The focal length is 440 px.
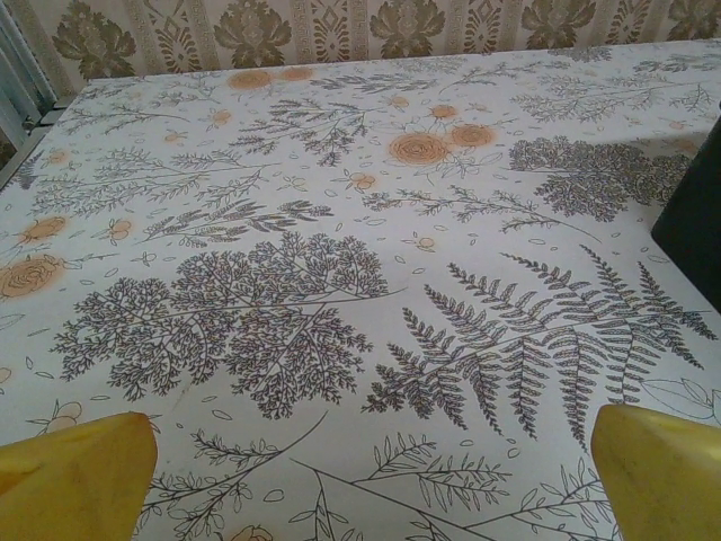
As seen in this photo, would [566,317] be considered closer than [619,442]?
No

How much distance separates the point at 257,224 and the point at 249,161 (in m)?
0.067

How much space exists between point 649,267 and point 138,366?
24.9 cm

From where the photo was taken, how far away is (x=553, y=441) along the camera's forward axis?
0.163 m

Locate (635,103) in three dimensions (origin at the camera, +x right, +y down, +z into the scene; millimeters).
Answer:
(211, -130, 337)

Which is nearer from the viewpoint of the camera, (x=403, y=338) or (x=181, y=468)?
(x=181, y=468)

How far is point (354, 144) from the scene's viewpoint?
0.307m

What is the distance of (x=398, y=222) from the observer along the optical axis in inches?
9.81

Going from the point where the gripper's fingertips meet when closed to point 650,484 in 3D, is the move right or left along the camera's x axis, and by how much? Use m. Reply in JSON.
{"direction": "right", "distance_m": 0.048}

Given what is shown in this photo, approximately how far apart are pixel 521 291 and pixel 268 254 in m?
0.130

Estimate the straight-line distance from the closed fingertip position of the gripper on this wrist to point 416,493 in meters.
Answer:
0.074

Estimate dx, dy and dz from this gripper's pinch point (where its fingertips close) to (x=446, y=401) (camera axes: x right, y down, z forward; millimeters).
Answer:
(31, 18, 81)

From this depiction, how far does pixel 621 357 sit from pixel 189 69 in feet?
1.401

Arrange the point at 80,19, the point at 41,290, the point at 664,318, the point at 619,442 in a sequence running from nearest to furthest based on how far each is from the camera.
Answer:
the point at 619,442 → the point at 664,318 → the point at 41,290 → the point at 80,19

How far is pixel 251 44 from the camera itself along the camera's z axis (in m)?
0.405

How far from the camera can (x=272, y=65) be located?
0.420 metres

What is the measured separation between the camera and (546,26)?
0.413m

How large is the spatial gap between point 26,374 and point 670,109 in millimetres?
437

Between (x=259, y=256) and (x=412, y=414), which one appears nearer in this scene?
(x=412, y=414)

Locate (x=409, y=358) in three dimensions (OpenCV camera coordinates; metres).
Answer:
(0.019, 0.038, 0.189)

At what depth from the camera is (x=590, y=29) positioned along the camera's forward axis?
1.373 feet

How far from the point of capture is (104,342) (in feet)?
0.655

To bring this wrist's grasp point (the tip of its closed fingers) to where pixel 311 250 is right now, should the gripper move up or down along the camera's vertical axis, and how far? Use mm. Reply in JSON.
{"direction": "up", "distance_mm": 45}

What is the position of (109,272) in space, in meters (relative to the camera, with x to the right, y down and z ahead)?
(-0.134, 0.001, 0.230)

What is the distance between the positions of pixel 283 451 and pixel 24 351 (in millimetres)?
133

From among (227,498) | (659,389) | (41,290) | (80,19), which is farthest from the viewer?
(80,19)

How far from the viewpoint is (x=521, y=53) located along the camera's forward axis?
1.332 ft
